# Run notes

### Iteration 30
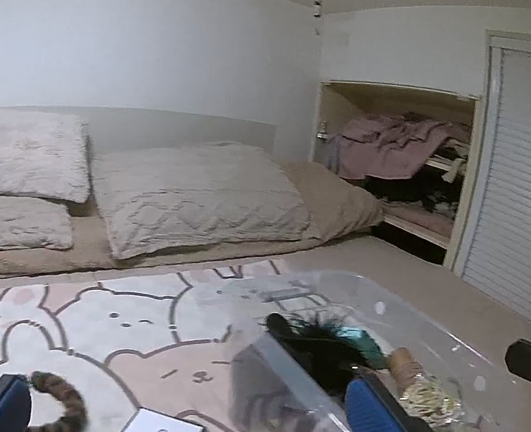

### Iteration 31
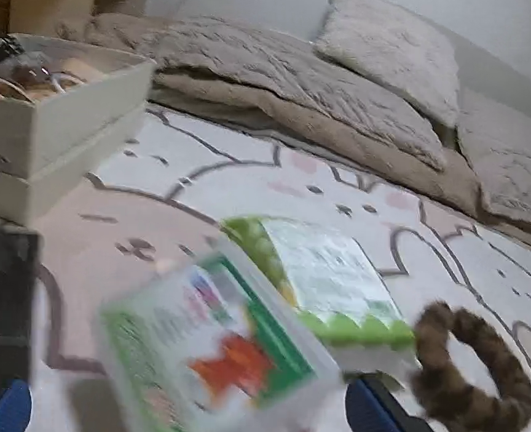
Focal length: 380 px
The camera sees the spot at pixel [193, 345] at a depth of 0.155 meters.
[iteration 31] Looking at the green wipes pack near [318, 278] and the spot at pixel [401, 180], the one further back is the spot at pixel [401, 180].
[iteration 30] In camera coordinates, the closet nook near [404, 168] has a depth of 1.373 meters.
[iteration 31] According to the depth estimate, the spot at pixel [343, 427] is 0.223 meters from the camera.
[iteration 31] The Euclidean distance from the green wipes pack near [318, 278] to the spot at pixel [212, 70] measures 0.531 meters.
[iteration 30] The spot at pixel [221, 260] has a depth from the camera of 1.075 meters.
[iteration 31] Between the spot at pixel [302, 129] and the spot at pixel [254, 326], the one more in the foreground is the spot at pixel [254, 326].
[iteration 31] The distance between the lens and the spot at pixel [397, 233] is 0.508 meters.
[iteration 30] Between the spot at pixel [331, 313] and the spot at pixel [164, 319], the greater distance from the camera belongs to the spot at pixel [164, 319].
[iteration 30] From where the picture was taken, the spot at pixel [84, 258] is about 0.879 meters away.
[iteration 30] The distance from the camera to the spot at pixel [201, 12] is 1.318 meters.
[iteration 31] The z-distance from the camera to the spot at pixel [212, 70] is 0.674 meters.
